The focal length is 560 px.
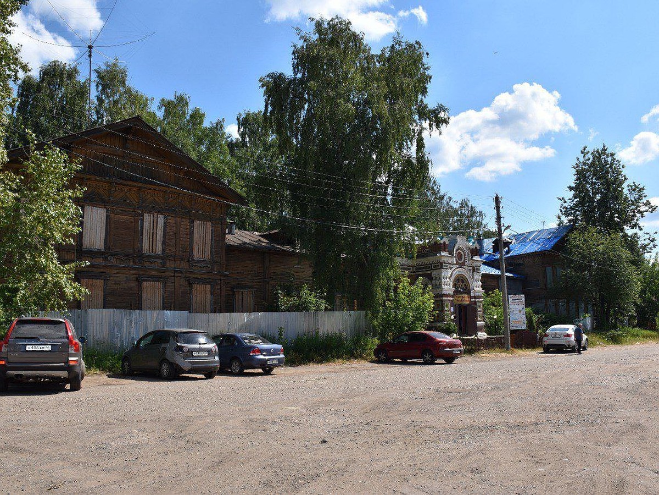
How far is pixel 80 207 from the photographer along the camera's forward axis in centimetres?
2614

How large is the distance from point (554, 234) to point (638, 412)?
177 feet

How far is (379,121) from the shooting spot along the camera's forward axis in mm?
30562

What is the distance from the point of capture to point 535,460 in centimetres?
728

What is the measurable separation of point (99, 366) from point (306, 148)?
1668cm

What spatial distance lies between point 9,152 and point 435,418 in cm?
2196

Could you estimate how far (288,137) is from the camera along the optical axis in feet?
108

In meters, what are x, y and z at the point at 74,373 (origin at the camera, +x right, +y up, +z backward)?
(-6.49, -3.19, -14.27)

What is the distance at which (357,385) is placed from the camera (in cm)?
1612

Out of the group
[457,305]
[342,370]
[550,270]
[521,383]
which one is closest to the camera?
[521,383]

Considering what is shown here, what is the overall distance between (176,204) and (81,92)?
1783cm

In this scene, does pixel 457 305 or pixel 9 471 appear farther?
pixel 457 305

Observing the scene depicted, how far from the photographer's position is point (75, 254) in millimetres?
25547

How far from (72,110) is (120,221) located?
1819 cm

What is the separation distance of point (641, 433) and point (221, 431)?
6.74 m

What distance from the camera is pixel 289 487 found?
20.0ft

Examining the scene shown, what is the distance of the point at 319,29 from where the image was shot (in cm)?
3216

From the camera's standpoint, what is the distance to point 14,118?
123ft

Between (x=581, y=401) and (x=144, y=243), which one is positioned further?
(x=144, y=243)

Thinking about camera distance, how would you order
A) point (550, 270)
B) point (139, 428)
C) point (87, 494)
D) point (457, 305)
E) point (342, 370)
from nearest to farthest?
point (87, 494), point (139, 428), point (342, 370), point (457, 305), point (550, 270)

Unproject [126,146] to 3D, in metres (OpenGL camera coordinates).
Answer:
(-10.02, 4.98, -27.72)

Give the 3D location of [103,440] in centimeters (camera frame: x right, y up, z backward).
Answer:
(-335, -286, -832)

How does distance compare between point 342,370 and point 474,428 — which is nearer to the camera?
point 474,428
